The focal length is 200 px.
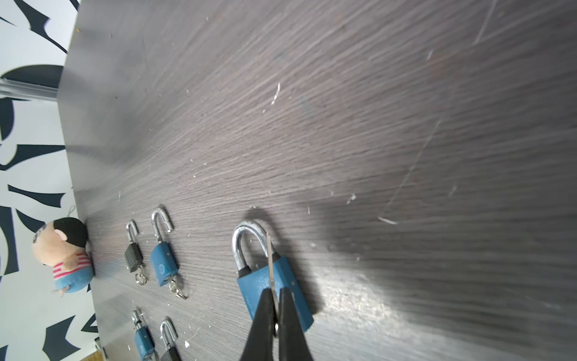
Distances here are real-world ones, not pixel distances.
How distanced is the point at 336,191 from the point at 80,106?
0.592 m

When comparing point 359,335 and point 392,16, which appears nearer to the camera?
point 392,16

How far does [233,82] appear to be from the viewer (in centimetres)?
14.6

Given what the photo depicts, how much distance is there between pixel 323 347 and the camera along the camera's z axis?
0.392ft

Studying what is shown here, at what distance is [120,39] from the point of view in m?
0.264

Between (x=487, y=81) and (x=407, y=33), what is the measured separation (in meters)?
0.033

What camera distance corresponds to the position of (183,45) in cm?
17.9

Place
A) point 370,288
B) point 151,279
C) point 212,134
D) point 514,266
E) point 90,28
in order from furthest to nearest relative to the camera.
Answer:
1. point 90,28
2. point 151,279
3. point 212,134
4. point 370,288
5. point 514,266

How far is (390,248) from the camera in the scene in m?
0.093

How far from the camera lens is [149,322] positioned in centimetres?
30.8

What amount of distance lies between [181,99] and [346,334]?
213 mm

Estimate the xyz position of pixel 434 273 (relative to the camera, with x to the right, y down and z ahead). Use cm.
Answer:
(6.6, 3.5, 8.4)

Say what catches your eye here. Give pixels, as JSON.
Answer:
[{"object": "thin silver key", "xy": [270, 259]}]

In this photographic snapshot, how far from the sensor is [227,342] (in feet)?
0.597

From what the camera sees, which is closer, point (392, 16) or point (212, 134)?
point (392, 16)

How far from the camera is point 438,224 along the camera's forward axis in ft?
0.267

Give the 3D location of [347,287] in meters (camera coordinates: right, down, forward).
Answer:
(0.038, 0.052, 0.107)

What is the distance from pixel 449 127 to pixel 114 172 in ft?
1.391
